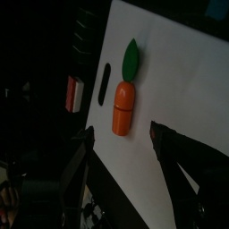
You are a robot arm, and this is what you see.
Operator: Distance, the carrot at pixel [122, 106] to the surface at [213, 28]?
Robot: 6.1 inches
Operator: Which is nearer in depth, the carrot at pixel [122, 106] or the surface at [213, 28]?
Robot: the surface at [213, 28]
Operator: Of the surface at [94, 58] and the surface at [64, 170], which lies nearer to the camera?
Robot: the surface at [64, 170]
